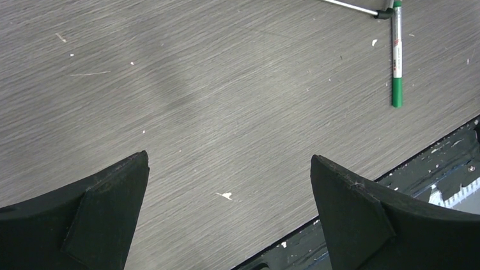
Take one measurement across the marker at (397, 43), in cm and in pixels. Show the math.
Actual size ≈ 14.3 cm
Edges: (397, 0), (397, 107)
Apparent size = 107 - 0 = 107 px
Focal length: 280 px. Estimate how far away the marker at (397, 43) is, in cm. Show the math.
Distance from the camera = focal length * actual size / apparent size = 280 * 14.3 / 107 = 37.4 cm
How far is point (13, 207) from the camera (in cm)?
7.6
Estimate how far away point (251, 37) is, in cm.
31.7
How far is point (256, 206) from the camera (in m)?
0.361
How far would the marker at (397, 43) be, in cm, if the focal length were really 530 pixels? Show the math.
Distance from the camera = focal length * actual size / apparent size = 530 * 14.3 / 107 = 70.8 cm
